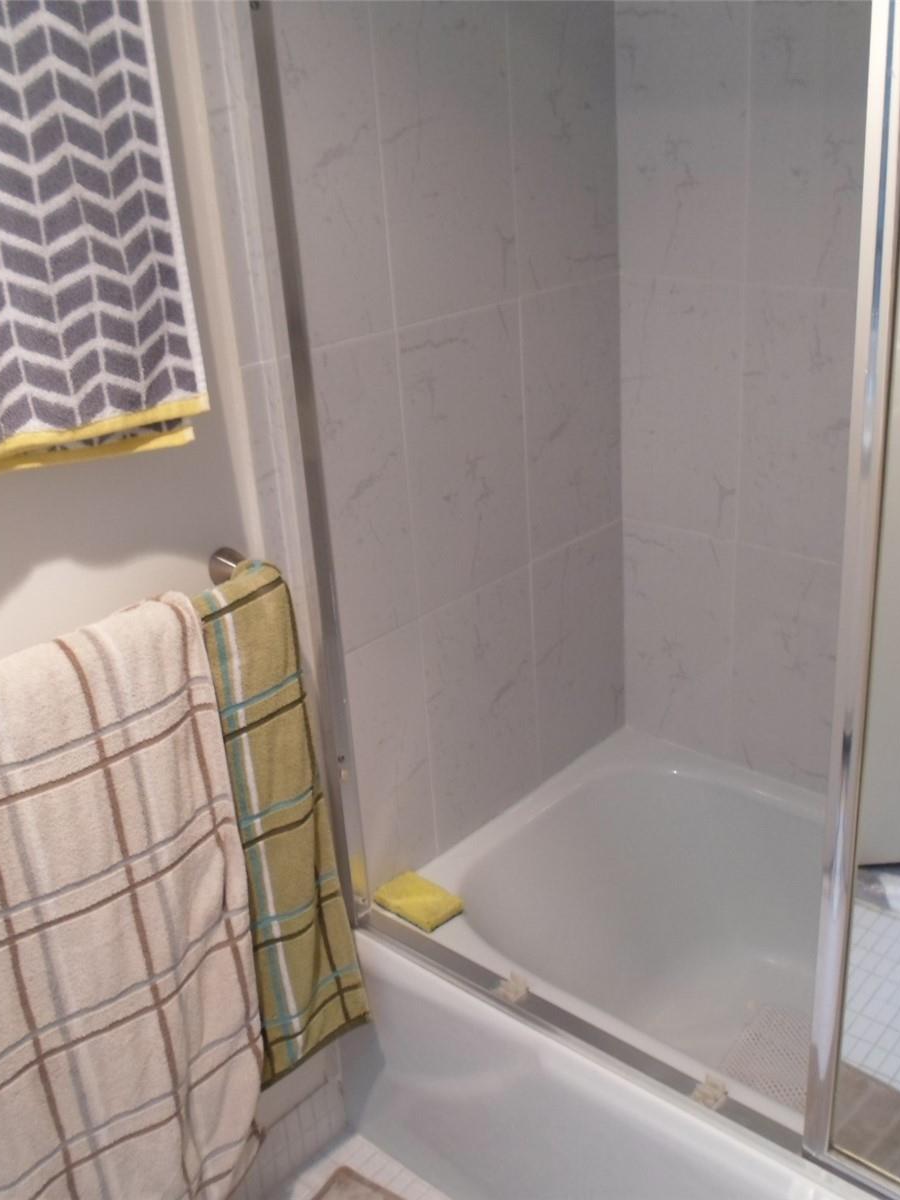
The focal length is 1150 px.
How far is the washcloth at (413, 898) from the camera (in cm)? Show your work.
Opposite edges: (384, 883), (451, 920)
Actual size ≈ 11.2 cm
Size in the image = √((451 - 384)² + (920 - 883)²) = 77 px
Depth = focal length · actual size / size in the image = 1150 · 11.2 / 77 = 167.3 cm
